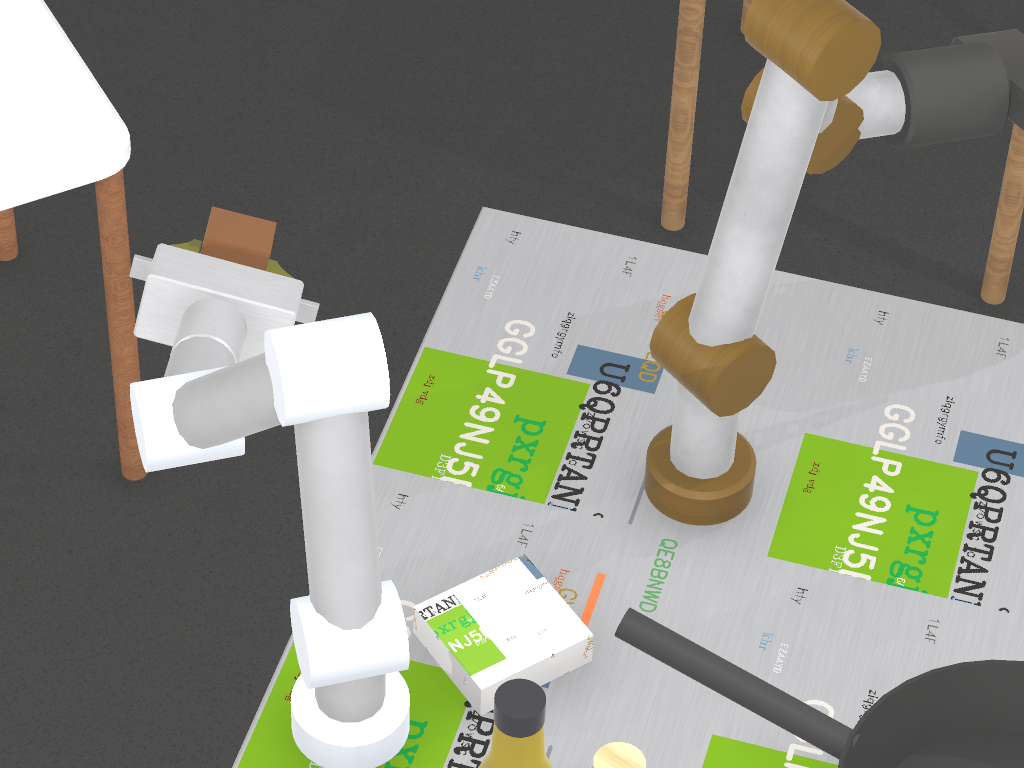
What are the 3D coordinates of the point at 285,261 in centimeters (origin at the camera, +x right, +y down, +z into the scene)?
(-26.0, -14.0, 344.2)

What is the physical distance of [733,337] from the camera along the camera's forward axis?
2029mm

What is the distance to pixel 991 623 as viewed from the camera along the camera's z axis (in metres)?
2.081

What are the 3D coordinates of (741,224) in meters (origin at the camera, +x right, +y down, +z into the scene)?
(0.151, -0.105, 1.976)

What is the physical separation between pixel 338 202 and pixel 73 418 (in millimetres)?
451

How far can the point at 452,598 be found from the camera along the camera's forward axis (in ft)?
6.707

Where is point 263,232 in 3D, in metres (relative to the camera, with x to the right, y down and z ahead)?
(-0.179, -0.109, 2.158)

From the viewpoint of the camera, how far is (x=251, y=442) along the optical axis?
3.240m

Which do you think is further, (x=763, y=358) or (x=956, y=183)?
(x=956, y=183)

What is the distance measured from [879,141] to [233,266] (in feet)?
5.453

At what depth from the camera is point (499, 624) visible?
2029 millimetres

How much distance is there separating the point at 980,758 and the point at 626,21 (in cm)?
191.8

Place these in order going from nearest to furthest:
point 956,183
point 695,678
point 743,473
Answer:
point 695,678 → point 743,473 → point 956,183

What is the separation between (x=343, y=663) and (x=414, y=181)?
1693 millimetres

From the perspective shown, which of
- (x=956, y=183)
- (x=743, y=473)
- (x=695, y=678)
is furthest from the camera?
(x=956, y=183)

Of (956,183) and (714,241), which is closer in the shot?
(714,241)

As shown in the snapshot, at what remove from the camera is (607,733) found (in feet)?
6.574

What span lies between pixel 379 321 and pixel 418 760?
1.433m

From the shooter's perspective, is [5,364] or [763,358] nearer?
[763,358]

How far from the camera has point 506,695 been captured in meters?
1.729

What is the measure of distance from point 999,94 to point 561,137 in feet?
4.901

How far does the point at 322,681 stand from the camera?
191.1 centimetres

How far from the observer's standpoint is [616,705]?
6.630ft
